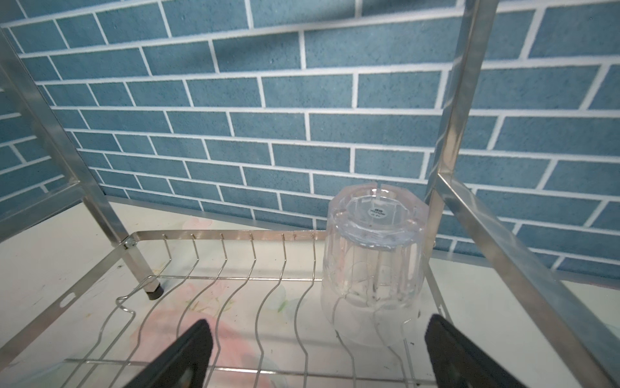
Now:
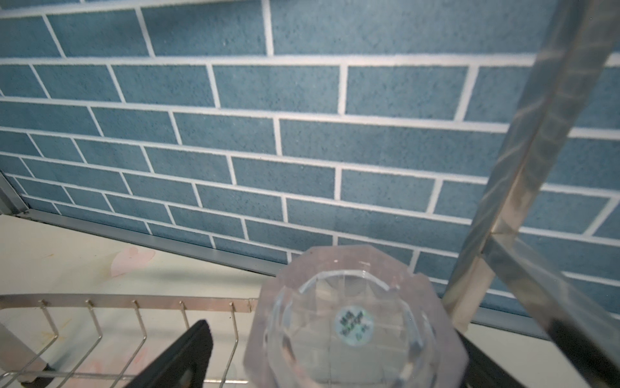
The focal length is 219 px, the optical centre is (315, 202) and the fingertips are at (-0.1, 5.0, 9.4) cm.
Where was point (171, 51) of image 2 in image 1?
[231, 68]
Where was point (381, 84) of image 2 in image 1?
[382, 85]
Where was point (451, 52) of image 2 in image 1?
[429, 62]
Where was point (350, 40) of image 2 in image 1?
[359, 56]
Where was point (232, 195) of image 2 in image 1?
[271, 174]
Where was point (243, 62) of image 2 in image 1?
[284, 74]
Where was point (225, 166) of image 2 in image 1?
[267, 151]
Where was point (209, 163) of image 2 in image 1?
[254, 149]
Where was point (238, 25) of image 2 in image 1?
[281, 49]
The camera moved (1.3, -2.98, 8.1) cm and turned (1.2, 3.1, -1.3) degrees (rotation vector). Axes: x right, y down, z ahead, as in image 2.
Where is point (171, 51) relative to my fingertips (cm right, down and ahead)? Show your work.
Match in image 1: (231, 68)
Lens distortion: small
Without the rotation = (231, 68) rotated by (-1.2, -3.1, 1.3) degrees = (221, 69)
Shift in x = 221 - 171 = 50 px
Pixels from centre = 221 - 315 = -94 px
Depth = (focal length * move right - pixels from centre * move ahead) / shift = (219 * 1.3 - (-94) * 8.1) / 50 = (284.7 - (-761.4)) / 50 = 1046.1 / 50 = 20.9 cm
Right of the camera ≈ -13.8 cm
Down from the camera ≈ -13.5 cm
From the fingertips = (right, down, depth) - fingertips = (-13.8, -13.5, 20.9) - (-0.1, 5.0, 9.4) = (-13.7, -18.5, 11.5) cm
Would closing now pinch that exact spot? no
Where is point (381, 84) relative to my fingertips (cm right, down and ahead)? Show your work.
Match in image 1: (382, 85)
Lens distortion: small
Without the rotation = (382, 85) rotated by (-1.2, -3.1, 1.3) degrees = (371, 94)
Shift in x = 371 - 381 = -10 px
Pixels from centre = 371 - 315 = 56 px
Depth = (focal length * move right - pixels from centre * move ahead) / shift = (219 * 1.3 - 56 * 8.1) / (-10) = (284.7 - 453.6) / (-10) = -168.9 / (-10) = 16.9 cm
Right of the camera ≈ 5.1 cm
Down from the camera ≈ -8.6 cm
From the fingertips = (right, down, depth) - fingertips = (5.1, -8.6, 16.9) - (-0.1, 5.0, 9.4) = (5.2, -13.6, 7.5) cm
Would closing now pinch that exact spot? no
